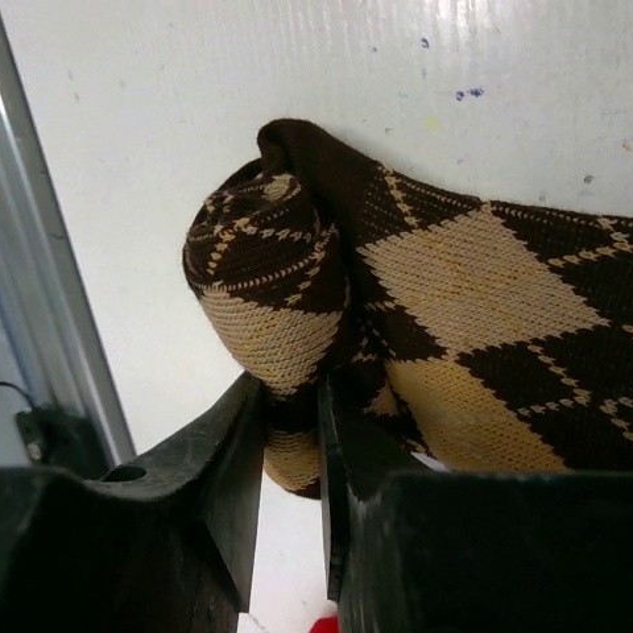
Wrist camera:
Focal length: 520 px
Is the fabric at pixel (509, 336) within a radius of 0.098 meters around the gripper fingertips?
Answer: Yes.
